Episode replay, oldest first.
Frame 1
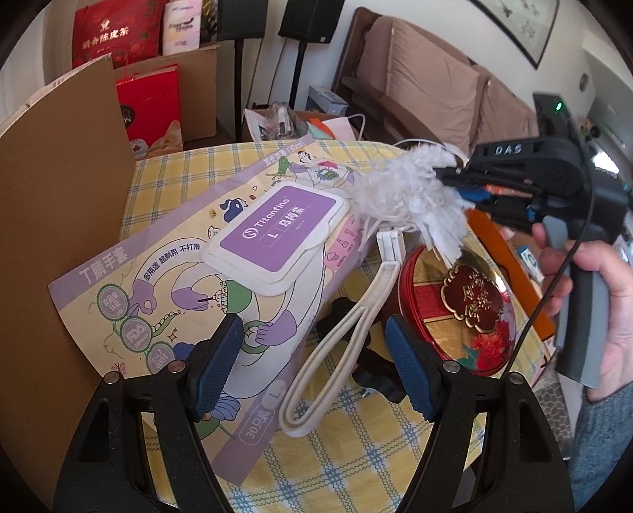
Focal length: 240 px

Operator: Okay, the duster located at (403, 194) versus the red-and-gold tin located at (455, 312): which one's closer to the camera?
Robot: The red-and-gold tin
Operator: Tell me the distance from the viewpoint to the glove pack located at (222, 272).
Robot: 142 mm
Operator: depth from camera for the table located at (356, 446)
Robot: 115 mm
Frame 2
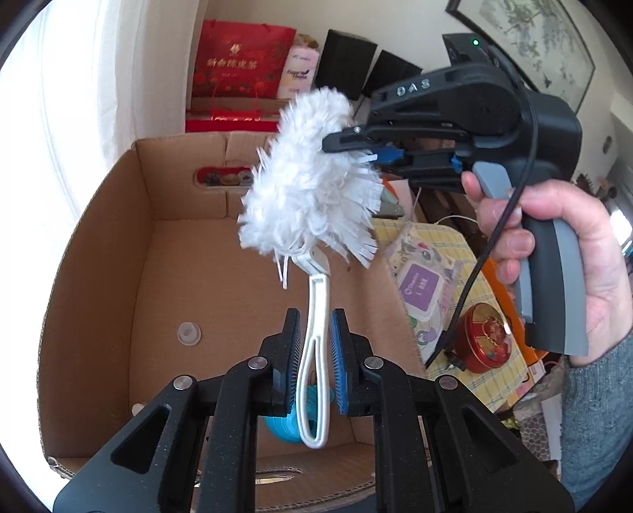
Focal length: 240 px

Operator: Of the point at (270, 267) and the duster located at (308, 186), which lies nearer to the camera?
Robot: The duster located at (308, 186)
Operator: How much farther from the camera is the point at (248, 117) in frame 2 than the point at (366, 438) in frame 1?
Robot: 366 mm
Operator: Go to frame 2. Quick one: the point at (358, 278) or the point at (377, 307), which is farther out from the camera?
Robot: The point at (358, 278)
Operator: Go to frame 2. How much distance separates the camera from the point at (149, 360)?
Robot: 201 mm
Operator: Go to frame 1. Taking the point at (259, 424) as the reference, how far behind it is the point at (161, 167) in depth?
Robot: 129 mm
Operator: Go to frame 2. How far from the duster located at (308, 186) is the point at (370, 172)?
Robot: 49 mm
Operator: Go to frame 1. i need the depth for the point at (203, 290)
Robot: 133 mm
